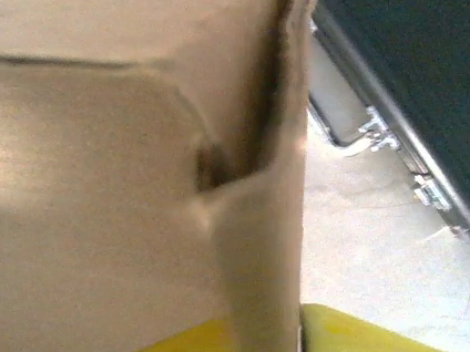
Is the black hard case located at (463,39) closer to the image's right edge than to its left edge?
yes
Is the claim 'the black hard case located at (463,39) is not on the right side of the photo' correct?
no
